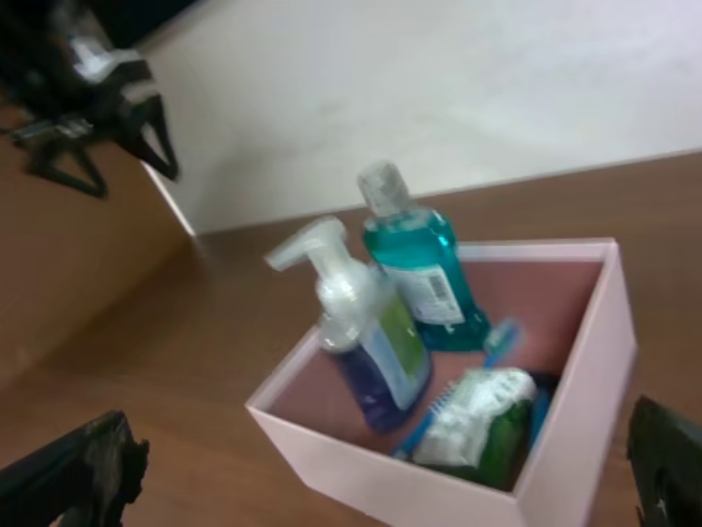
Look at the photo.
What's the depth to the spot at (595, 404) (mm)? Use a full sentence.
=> Seen from the camera, the spot at (595, 404) lies at a depth of 266mm.
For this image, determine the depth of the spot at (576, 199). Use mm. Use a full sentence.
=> The range from the camera to the spot at (576, 199) is 546mm.
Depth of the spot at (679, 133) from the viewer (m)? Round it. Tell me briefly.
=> The camera is separated from the spot at (679, 133) by 0.53m.
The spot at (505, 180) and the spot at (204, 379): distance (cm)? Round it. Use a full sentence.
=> distance from the spot at (505, 180) to the spot at (204, 379) is roughly 48cm
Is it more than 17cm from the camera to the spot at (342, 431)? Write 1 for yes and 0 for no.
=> 1
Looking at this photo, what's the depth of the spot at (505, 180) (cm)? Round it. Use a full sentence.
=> The distance from the camera to the spot at (505, 180) is 67cm.
